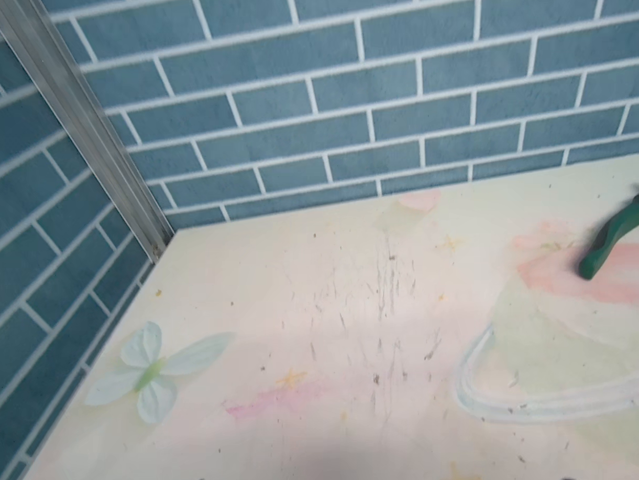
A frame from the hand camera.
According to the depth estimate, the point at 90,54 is 45.0 cm from the camera.
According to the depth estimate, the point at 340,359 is 26.6 cm from the camera.
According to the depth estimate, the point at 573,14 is 36.7 cm from the camera.
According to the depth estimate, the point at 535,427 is 18.4 cm from the camera.
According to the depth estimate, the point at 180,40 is 43.2 cm from the camera.
